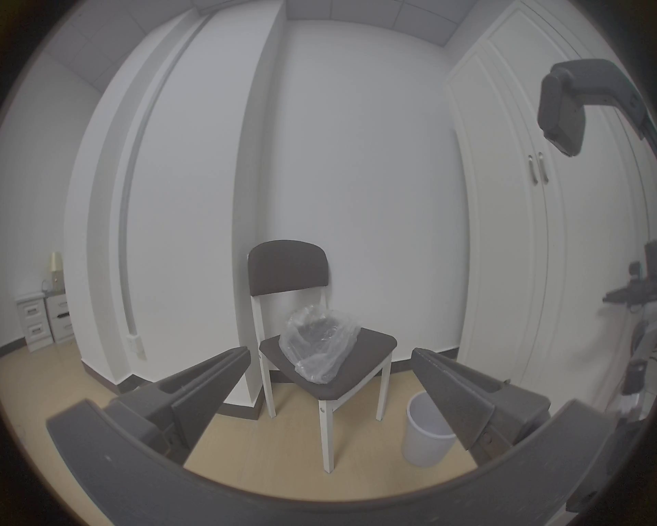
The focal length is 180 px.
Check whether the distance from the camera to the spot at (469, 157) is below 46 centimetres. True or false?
False.
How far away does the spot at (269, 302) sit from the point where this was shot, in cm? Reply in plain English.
Close to 87.4 centimetres.
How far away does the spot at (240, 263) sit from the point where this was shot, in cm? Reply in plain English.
65.0 centimetres or so.
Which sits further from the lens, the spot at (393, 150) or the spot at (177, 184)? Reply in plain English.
The spot at (393, 150) is more distant.
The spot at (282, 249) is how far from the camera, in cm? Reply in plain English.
Approximately 68.9 centimetres.
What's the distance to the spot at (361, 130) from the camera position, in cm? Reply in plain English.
It's 85.9 centimetres away.
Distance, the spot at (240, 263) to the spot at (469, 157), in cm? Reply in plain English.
Roughly 117.6 centimetres in a straight line.
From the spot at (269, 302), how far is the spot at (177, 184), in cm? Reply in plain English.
Roughly 69.0 centimetres in a straight line.
